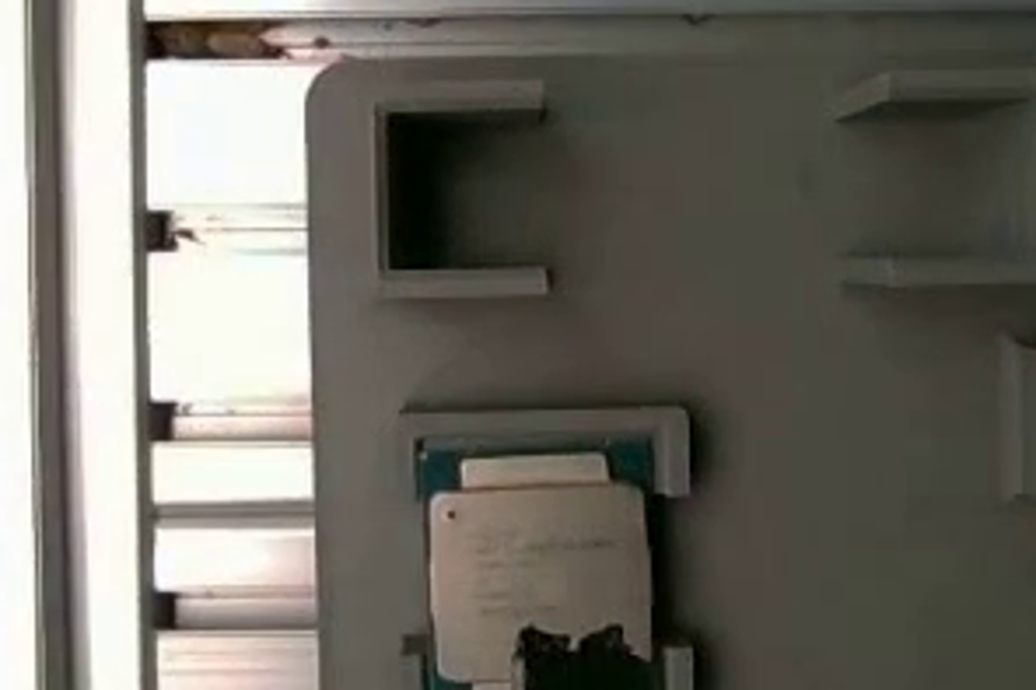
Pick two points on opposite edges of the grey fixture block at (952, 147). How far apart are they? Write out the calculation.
True span ≈ 3.8 cm
Endpoints: (950, 72), (956, 286)
Span in pixels = √((956 - 950)² + (286 - 72)²) = 214 px
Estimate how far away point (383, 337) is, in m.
0.284
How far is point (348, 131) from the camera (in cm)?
28.4
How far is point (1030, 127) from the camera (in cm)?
25.0
